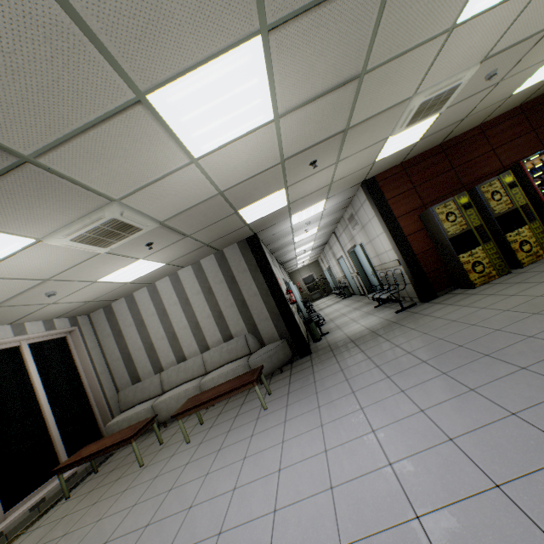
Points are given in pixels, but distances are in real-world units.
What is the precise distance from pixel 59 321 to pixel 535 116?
1226cm

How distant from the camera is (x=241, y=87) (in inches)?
91.2

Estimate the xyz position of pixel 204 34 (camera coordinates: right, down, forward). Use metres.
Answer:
(-0.44, -1.55, 1.78)

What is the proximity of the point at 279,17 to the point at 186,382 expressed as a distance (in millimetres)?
6881

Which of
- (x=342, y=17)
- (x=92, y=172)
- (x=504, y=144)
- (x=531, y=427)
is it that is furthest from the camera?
(x=504, y=144)

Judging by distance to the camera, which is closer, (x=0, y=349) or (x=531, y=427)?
(x=531, y=427)

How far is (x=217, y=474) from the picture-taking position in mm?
3139

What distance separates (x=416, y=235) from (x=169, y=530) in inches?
268

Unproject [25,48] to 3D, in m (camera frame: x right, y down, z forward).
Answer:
(-1.31, -1.19, 1.44)

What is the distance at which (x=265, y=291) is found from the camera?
22.4 feet

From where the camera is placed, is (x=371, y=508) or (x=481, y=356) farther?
(x=481, y=356)

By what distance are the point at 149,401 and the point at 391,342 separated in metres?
5.58

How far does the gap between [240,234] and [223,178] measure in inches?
111

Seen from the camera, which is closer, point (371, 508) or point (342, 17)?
point (371, 508)

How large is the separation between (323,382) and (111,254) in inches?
157

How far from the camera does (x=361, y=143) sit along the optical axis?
4.52m

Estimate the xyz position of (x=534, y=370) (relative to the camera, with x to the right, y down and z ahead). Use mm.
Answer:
(2342, 877, 2430)

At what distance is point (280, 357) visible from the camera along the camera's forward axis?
6164 millimetres

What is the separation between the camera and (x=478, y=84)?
14.3 feet

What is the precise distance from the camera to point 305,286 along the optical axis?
24.8 m

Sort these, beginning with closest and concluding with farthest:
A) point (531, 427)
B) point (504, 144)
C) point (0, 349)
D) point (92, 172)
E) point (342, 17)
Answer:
point (531, 427)
point (342, 17)
point (92, 172)
point (0, 349)
point (504, 144)

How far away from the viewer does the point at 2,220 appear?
2.57m

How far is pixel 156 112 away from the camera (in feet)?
7.22
